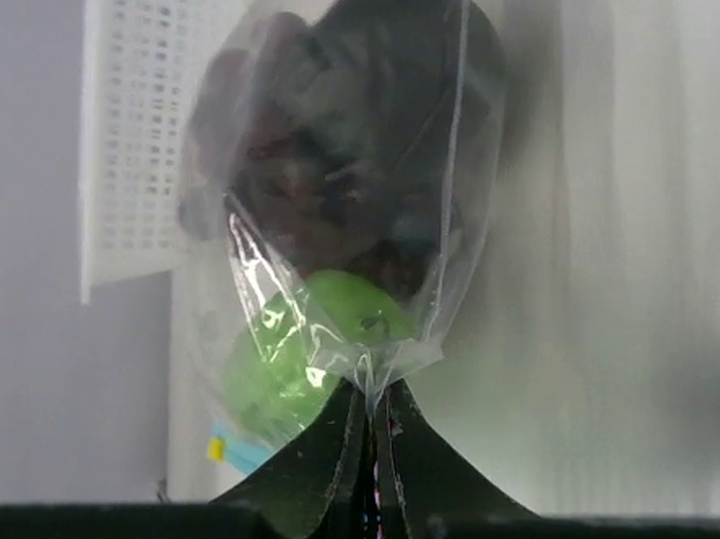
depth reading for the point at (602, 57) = 157 mm
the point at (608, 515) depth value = 147 mm
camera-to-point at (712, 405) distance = 124 mm
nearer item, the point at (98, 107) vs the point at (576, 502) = the point at (576, 502)
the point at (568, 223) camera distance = 166 mm
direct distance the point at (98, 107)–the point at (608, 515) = 400 mm
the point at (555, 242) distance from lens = 170 mm
